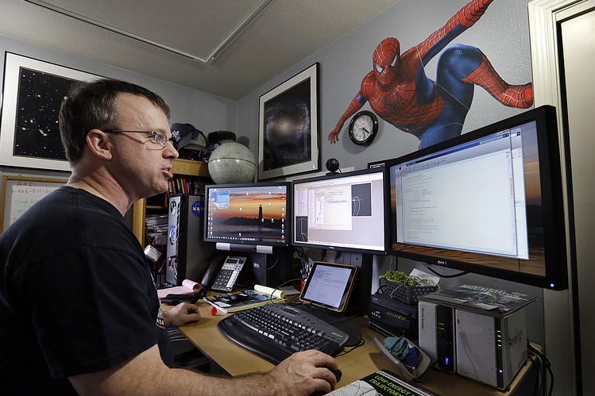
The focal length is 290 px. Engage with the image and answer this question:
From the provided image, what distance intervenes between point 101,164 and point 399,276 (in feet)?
3.34

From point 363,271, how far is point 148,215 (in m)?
1.82

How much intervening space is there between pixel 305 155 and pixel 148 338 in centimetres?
172

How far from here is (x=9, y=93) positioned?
205cm

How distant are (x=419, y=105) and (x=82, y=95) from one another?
1.40 metres

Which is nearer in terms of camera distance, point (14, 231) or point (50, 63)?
point (14, 231)

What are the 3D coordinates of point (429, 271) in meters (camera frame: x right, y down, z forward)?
(0.58, 0.32, 1.28)

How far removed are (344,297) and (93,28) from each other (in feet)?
7.52

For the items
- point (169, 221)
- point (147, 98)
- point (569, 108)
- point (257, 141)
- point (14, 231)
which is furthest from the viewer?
point (257, 141)

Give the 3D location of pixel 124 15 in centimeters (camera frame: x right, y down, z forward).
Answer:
(-106, -112, 181)

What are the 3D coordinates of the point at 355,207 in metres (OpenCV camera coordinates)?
(0.25, 0.04, 1.25)

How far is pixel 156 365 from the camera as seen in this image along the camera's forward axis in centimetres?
57

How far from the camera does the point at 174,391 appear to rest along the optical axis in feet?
1.87

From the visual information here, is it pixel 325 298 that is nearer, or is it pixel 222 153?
pixel 325 298

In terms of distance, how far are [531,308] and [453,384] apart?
2.04 ft

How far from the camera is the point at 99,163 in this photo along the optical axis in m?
0.79

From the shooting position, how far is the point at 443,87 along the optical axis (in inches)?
54.5

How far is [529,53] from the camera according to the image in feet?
3.71

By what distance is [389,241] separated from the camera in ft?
3.66

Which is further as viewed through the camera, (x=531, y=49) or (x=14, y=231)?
(x=531, y=49)

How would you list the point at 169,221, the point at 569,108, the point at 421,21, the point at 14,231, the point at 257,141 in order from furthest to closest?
the point at 257,141, the point at 169,221, the point at 421,21, the point at 569,108, the point at 14,231

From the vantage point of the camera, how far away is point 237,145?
2306 millimetres

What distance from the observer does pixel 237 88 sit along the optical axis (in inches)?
110
